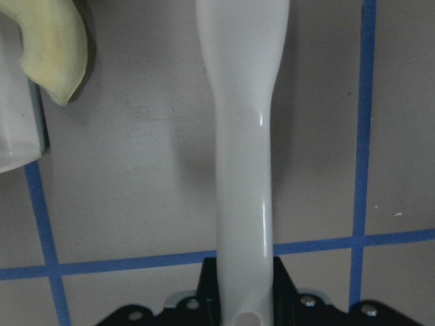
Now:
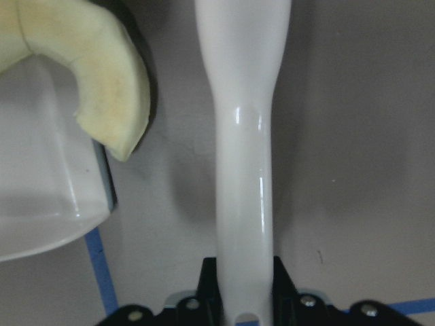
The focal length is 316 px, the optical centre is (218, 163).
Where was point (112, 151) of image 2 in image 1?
[51, 94]
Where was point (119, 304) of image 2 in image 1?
[55, 236]
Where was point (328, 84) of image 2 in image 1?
hidden
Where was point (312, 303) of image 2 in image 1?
on the gripper
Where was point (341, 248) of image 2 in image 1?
hidden
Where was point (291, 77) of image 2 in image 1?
hidden
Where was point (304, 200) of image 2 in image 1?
hidden
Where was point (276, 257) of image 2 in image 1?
on the gripper
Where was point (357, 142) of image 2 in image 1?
hidden
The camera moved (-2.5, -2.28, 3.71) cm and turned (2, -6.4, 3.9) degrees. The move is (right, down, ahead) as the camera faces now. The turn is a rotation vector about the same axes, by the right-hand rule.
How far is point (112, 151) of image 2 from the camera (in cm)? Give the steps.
In image 1: (51, 94)
Lens distortion: small
With the camera's turn undone = (51, 94) rotated by (-2, 6.4, -3.9) degrees = (91, 118)
Parallax in y = 118 - 151 = -33 px
Pixels from centre = 118 - 163 = -45 px
Depth = (focal length * move down - pixels from centre * move ahead) / parallax = (316 * (-2.28) - (-45) * 3.71) / (-33) = (-720.48 - (-166.95)) / (-33) = -553.53 / (-33) = 16.8 cm
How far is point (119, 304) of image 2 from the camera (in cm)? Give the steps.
In image 1: (55, 236)
Lens distortion: small
With the camera's turn undone = (55, 236) rotated by (-2, 6.4, -3.9) degrees = (102, 253)
Parallax in y = 253 - 304 = -51 px
Pixels from centre = 253 - 163 = 90 px
Depth = (focal length * move down - pixels from centre * move ahead) / parallax = (316 * (-2.28) - 90 * 3.71) / (-51) = (-720.48 - 333.9) / (-51) = -1054.38 / (-51) = 20.7 cm
